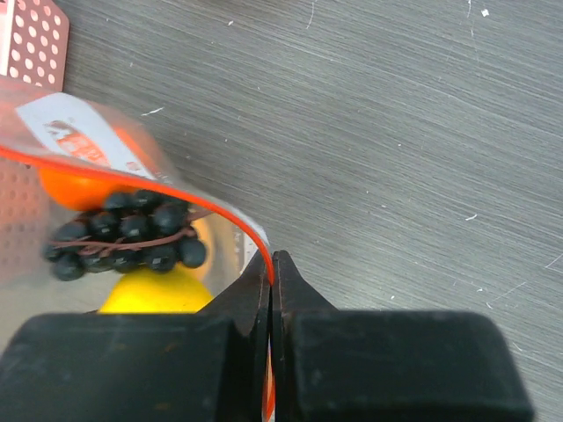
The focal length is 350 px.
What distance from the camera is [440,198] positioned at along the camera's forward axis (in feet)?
1.134

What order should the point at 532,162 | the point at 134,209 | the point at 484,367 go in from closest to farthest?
the point at 484,367 < the point at 134,209 < the point at 532,162

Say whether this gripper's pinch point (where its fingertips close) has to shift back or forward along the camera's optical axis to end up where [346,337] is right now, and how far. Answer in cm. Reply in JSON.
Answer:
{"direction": "back", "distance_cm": 11.6}

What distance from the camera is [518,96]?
346 millimetres

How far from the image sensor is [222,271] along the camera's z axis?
339mm

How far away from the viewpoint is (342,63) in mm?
354

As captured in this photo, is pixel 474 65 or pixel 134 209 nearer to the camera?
pixel 134 209

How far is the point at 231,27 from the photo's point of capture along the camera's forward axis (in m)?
0.359

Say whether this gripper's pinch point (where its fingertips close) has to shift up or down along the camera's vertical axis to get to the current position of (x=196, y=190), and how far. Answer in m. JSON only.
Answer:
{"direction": "up", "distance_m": 0.043}

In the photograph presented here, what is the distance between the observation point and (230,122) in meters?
0.355

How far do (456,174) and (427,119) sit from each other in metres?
0.063

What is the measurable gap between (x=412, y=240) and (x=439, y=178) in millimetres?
69

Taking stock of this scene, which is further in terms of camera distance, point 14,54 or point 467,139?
point 467,139

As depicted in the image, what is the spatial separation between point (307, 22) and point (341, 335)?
1.270ft

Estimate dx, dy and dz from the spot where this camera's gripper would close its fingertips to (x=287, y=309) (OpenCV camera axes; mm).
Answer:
(5, 5, -67)

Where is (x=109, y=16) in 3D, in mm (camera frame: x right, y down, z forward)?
(-178, -211, 363)

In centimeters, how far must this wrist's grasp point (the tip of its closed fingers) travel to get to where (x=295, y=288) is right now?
5.2

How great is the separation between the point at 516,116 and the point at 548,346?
23.1cm

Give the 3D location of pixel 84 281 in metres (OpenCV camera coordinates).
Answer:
(-0.198, 0.069, 0.354)

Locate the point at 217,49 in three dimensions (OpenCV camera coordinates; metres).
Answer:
(-0.062, -0.173, 0.358)

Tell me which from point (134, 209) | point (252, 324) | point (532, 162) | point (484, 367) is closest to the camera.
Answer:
point (484, 367)

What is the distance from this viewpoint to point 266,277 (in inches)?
4.28

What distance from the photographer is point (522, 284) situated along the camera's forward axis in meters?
0.340

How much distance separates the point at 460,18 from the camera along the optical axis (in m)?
0.351

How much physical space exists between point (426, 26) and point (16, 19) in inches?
14.87

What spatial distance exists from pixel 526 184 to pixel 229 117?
1.011 feet

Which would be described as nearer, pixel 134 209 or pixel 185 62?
pixel 134 209
